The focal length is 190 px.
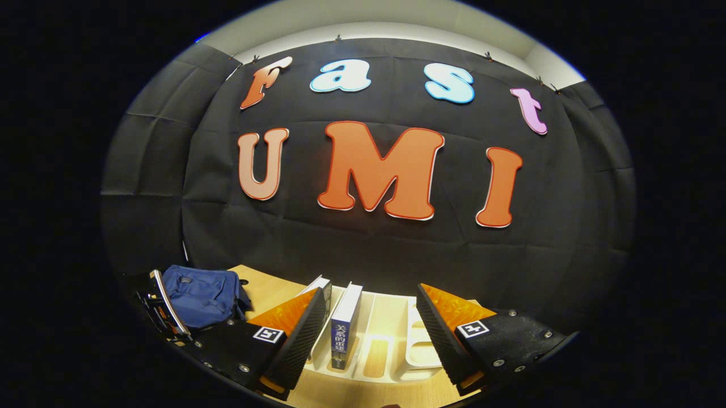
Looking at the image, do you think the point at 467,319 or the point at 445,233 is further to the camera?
the point at 445,233

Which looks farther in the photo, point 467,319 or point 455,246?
point 455,246

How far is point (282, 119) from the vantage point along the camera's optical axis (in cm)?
53.9

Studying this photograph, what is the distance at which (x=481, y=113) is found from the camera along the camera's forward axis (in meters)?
0.44

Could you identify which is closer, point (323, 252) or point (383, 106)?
point (383, 106)

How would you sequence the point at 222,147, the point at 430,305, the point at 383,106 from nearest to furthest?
the point at 430,305
the point at 383,106
the point at 222,147

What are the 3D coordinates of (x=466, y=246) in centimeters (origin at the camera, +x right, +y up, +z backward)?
(34.3, -14.2, -53.2)

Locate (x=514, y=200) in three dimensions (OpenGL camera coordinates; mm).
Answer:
(515, 35, -469)

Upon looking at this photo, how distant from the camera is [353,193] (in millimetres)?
545

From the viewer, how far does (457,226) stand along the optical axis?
52.3 centimetres

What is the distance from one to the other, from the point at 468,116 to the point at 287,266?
3.004ft

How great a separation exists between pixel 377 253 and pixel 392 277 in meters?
0.13

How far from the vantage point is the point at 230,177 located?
62.3 cm

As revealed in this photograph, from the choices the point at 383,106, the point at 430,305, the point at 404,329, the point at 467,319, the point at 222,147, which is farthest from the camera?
the point at 222,147

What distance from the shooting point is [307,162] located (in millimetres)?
549

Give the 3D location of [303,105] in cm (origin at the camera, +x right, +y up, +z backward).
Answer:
(-21.8, 42.2, -52.3)

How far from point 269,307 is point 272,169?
1.772 ft

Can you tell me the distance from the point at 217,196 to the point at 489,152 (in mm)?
1085

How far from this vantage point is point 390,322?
1.248 feet

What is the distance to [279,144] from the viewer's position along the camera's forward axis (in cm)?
54.9

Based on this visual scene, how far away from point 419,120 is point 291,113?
1.459ft

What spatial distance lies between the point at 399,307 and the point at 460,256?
30.7 centimetres

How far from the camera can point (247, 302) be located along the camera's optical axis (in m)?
0.41
